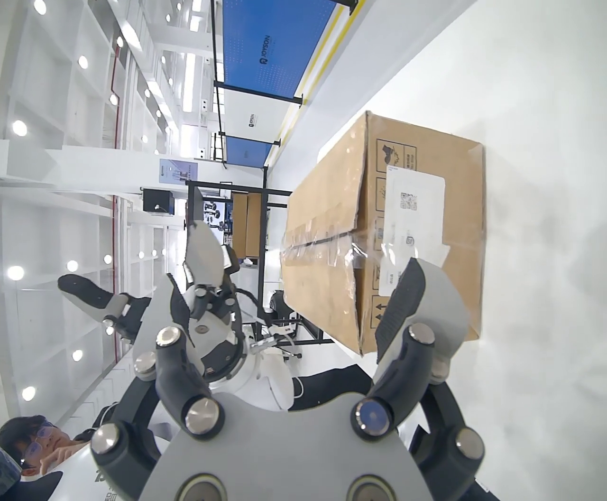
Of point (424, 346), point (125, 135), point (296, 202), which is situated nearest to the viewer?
point (424, 346)

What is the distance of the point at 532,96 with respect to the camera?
210mm

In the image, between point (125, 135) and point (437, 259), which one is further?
point (125, 135)

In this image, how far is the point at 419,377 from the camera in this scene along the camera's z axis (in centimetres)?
6.4

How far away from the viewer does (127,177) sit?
3.36 m

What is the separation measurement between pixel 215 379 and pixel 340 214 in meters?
0.23

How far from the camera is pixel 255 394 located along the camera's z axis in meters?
0.28

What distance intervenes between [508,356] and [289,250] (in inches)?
14.25

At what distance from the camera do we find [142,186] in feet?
11.20

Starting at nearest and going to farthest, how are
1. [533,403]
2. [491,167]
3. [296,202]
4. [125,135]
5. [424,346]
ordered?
[424,346]
[533,403]
[491,167]
[296,202]
[125,135]

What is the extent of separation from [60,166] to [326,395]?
455.9 cm

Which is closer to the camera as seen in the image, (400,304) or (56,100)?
(400,304)

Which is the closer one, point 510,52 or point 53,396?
point 510,52

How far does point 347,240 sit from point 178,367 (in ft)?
0.69

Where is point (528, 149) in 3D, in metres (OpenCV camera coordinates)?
(0.231, -0.100, 0.217)

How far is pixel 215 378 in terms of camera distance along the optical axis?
0.24m

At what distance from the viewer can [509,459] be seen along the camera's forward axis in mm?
219

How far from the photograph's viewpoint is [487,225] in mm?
263

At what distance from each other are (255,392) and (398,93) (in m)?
0.54

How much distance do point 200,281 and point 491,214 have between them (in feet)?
1.04

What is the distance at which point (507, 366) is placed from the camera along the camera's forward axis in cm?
23.5

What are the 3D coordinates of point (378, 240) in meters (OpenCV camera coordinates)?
(0.077, -0.006, 0.231)

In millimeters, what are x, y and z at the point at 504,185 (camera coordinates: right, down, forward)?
(224, -68, 243)
